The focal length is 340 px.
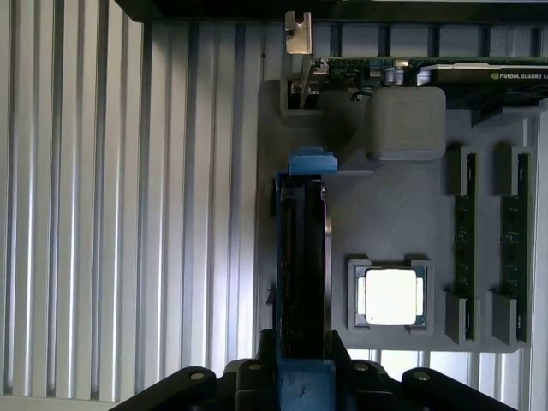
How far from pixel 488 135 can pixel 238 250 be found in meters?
0.221

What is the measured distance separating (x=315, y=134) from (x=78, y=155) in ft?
0.670

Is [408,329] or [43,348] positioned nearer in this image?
[408,329]

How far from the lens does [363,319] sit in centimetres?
26.4

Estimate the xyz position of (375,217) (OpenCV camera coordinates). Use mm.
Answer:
(82, 7, 270)

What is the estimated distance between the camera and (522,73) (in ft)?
0.629

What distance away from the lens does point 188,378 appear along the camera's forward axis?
96 millimetres

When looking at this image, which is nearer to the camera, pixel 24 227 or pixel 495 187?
pixel 495 187

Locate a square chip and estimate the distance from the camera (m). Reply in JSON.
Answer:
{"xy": [391, 296], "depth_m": 0.258}

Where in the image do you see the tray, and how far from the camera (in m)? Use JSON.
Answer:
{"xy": [394, 214], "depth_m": 0.269}

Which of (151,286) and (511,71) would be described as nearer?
(511,71)

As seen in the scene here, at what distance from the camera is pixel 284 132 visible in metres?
0.274

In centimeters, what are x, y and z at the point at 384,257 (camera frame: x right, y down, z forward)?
(8.9, 3.8, 27.0)

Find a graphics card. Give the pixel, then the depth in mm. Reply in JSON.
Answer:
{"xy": [479, 73], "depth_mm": 192}

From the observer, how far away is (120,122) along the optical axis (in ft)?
0.942

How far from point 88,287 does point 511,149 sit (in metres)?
0.357

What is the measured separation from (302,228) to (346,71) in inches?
4.97

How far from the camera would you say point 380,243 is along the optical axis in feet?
0.885

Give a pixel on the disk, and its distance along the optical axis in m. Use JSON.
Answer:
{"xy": [300, 257], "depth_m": 0.125}

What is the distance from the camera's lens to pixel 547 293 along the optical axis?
0.879ft

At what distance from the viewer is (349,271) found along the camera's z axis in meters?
0.264
